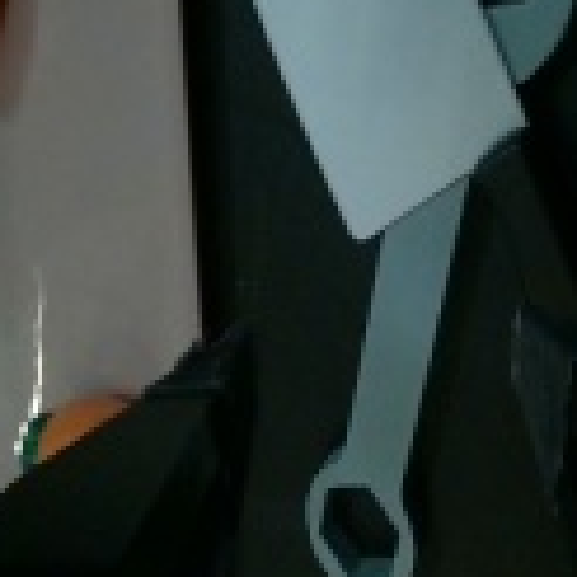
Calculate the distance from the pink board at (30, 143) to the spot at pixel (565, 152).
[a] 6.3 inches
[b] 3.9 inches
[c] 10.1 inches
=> [a] 6.3 inches
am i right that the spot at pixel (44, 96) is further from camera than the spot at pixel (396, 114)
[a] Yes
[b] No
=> [a] Yes
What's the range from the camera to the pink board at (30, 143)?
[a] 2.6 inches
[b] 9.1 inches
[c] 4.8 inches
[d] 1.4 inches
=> [b] 9.1 inches
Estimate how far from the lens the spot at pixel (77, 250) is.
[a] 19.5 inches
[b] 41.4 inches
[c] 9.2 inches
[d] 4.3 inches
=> [c] 9.2 inches
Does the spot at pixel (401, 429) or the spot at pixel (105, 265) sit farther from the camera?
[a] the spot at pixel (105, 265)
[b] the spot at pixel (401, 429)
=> [a] the spot at pixel (105, 265)
